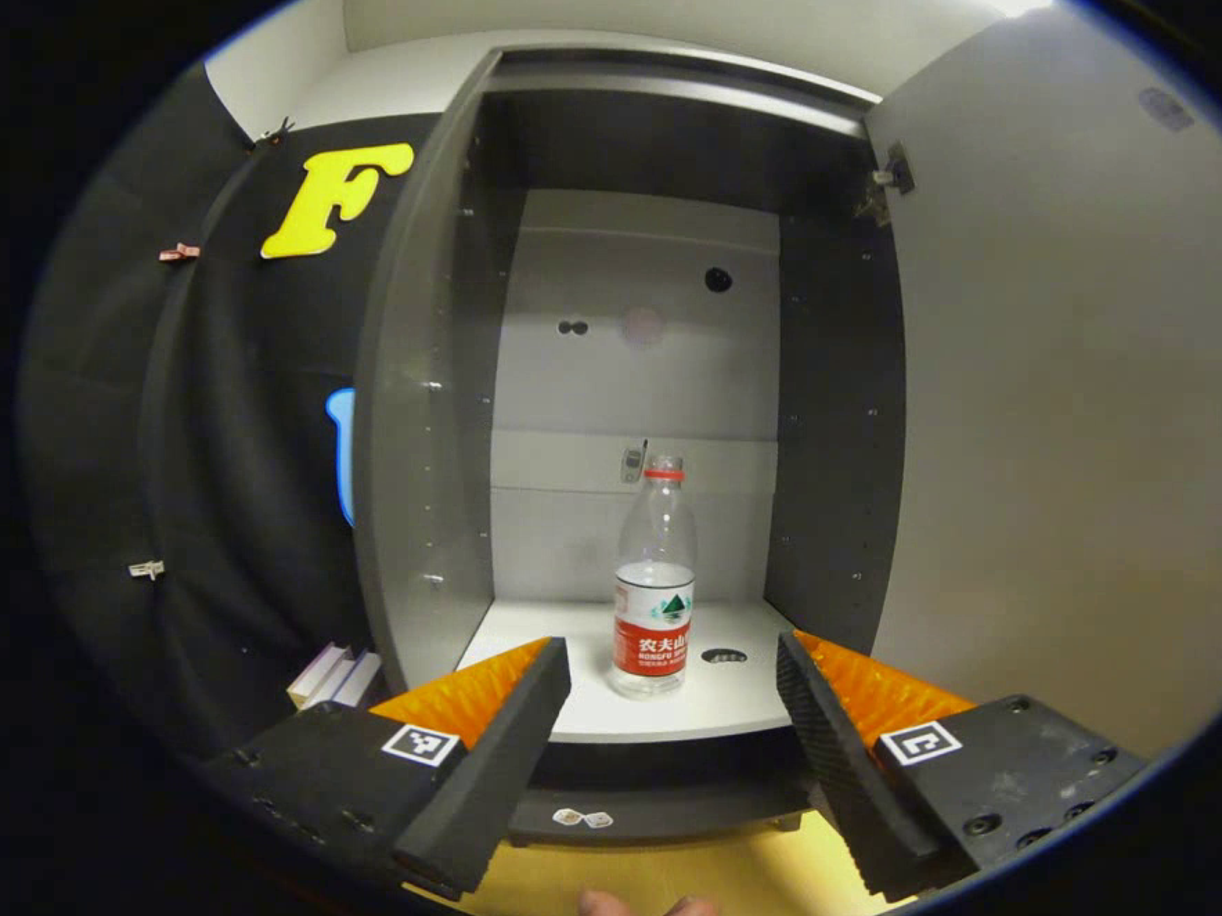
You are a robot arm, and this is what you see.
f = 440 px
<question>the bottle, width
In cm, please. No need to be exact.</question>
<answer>About 6 cm</answer>
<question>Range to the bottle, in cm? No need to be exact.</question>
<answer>About 31 cm</answer>
